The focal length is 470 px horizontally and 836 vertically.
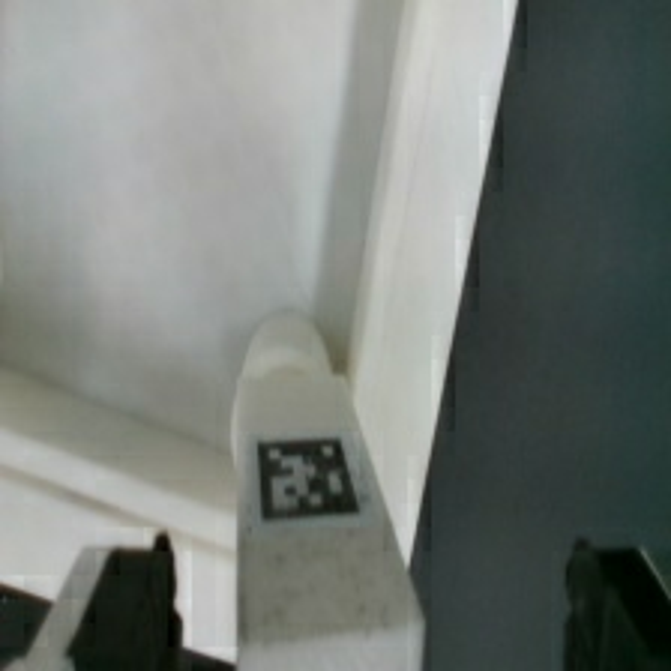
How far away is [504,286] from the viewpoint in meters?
0.172

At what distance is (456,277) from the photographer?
0.467 feet

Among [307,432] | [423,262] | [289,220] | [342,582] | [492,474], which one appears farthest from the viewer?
[492,474]

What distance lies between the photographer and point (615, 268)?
0.174 meters

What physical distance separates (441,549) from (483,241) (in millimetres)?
69

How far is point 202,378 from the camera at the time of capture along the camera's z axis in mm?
168

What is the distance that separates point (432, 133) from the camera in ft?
0.446

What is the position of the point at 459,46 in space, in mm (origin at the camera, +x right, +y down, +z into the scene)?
(33, -45, 133)

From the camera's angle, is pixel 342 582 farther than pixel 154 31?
No

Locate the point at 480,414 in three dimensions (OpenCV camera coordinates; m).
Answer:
(0.053, 0.018, 0.179)

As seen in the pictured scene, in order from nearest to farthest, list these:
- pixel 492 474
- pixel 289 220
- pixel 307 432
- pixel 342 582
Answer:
pixel 342 582 < pixel 307 432 < pixel 289 220 < pixel 492 474

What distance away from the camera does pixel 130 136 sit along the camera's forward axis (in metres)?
0.155

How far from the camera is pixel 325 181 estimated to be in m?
0.161

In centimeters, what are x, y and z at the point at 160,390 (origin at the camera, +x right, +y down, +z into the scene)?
(-6.4, 1.2, 16.7)

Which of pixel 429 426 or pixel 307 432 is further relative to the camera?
pixel 429 426

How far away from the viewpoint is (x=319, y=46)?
6.10 inches

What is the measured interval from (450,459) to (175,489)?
0.099 meters

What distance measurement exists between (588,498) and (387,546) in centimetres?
13.2

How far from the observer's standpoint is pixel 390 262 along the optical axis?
140mm

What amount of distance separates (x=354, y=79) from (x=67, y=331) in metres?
0.109

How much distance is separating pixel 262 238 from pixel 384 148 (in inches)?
1.78

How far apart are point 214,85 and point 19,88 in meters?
0.061
